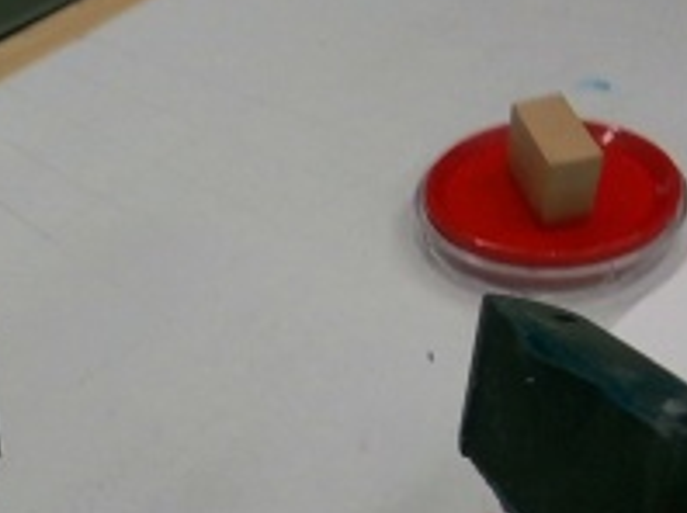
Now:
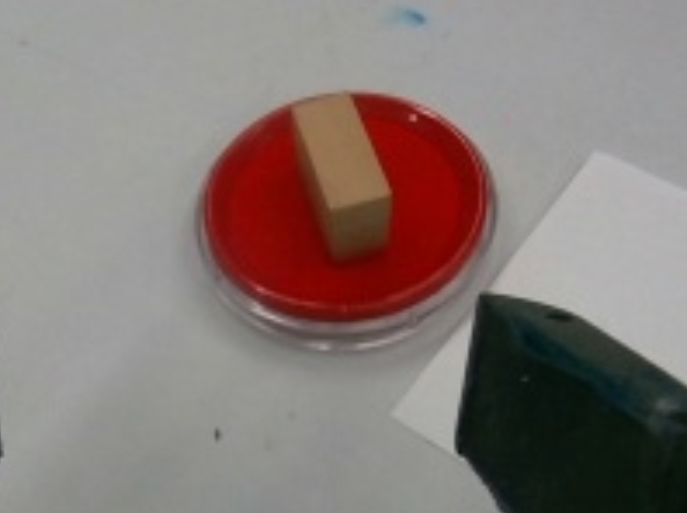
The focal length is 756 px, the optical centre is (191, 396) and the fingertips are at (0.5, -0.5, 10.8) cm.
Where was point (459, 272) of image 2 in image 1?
[655, 239]
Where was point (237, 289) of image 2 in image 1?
[450, 243]
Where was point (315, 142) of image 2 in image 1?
[533, 122]
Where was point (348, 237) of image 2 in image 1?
[560, 197]
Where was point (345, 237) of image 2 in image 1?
[557, 198]
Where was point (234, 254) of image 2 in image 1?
[450, 218]
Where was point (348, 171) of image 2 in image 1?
[562, 139]
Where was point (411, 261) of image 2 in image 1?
[611, 229]
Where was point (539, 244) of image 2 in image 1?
out of view
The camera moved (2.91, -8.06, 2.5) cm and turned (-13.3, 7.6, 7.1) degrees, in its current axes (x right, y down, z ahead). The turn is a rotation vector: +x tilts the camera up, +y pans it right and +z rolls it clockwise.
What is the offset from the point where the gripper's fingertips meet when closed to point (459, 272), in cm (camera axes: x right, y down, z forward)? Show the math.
Same point in image 1: (655, 239)
Lens distortion: small
Corrected for the turn = (655, 239) rotated by (13.3, -7.6, -7.1) degrees = (525, 9)
Parallax in y = 9 − 272 = -263 px
Pixels from centre = 9 − 396 = -387 px
Depth = (focal length × move down − pixels from centre × move ahead) / parallax = (756 × (-8.06) − (-387) × 2.5) / (-263) = (-6093.36 − (-967.5)) / (-263) = -5125.86 / (-263) = 19.5 cm
Right of the camera = (x − centre x) × depth / focal length = (459 − 191) × 19.5 / 756 = 6.9 cm
Down from the camera = (y − centre y) × depth / focal length = (272 − 396) × 19.5 / 756 = -3.2 cm
From the fingertips = (right, down, depth) − fingertips = (6.9, -3.2, 19.5) − (0.5, -0.5, 10.8) = (6.4, -2.7, 8.7) cm
Would the fingertips close on that exact spot? no
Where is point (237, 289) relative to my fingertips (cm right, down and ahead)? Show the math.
Same point in image 1: (450, 243)
Lens distortion: small
Corrected for the turn = (450, 243) rotated by (13.3, -7.6, -7.1) degrees = (326, 30)
Parallax in y = 30 − 289 = -259 px
Pixels from centre = 30 − 396 = -366 px
Depth = (focal length × move down − pixels from centre × move ahead) / parallax = (756 × (-8.06) − (-366) × 2.5) / (-259) = (-6093.36 − (-915)) / (-259) = -5178.36 / (-259) = 20.0 cm
Right of the camera = (x − centre x) × depth / focal length = (237 − 191) × 20.0 / 756 = 1.2 cm
Down from the camera = (y − centre y) × depth / focal length = (289 − 396) × 20.0 / 756 = -2.8 cm
From the fingertips = (right, down, depth) − fingertips = (1.2, -2.8, 20.0) − (0.5, -0.5, 10.8) = (0.7, -2.3, 9.2) cm
Would the fingertips close on that exact spot? no
